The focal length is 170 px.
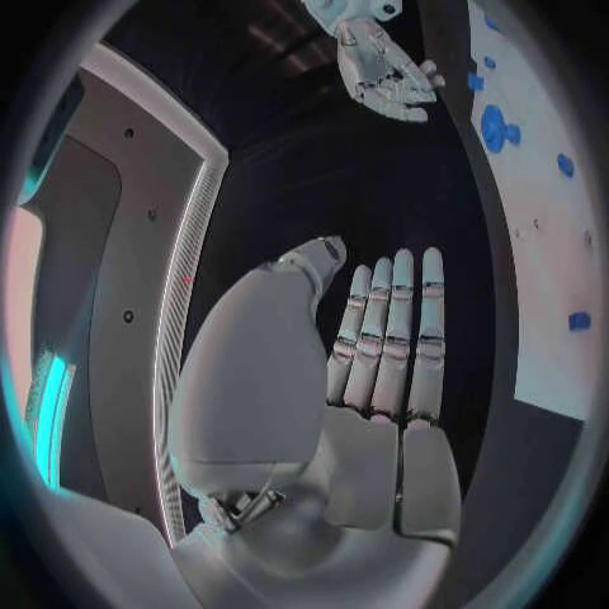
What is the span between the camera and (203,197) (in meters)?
1.241

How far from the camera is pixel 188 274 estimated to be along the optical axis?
1.125 metres
